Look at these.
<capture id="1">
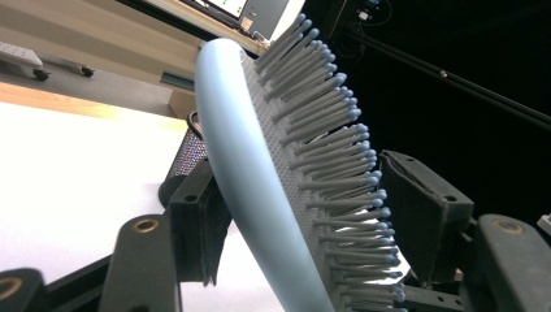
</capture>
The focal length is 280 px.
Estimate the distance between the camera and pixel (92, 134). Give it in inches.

13.6 inches

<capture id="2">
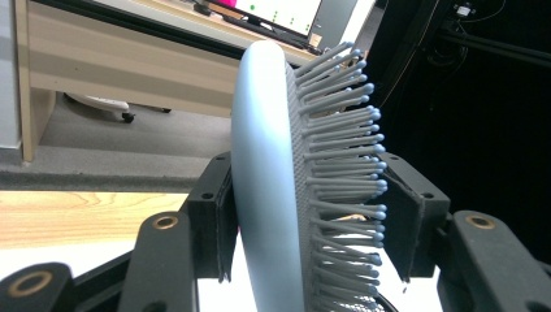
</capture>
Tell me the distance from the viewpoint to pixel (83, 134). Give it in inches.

56.4 inches

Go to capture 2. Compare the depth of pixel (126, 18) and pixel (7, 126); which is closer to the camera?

pixel (126, 18)

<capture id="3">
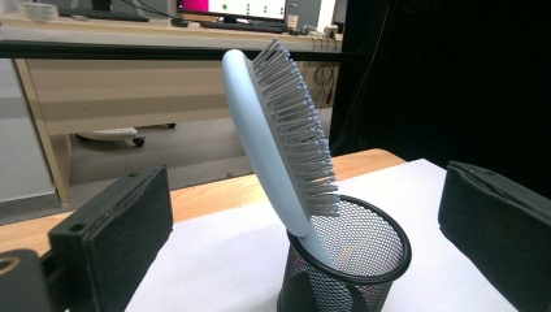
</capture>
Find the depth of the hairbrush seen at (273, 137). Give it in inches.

5.2 inches

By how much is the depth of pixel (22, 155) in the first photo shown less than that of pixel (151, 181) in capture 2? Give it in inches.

41.6 inches

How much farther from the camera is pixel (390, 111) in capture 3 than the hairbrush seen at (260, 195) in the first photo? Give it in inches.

56.3 inches

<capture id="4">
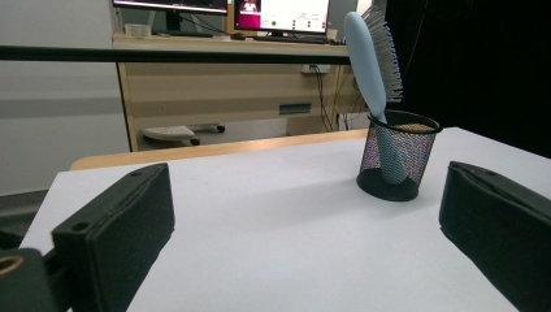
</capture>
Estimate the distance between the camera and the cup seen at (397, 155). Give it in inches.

13.3 inches

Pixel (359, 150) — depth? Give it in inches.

20.3 inches

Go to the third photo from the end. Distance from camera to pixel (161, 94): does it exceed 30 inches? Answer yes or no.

yes

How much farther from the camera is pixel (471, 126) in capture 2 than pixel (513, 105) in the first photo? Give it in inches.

7.3 inches

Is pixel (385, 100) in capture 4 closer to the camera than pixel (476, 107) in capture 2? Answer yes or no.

yes

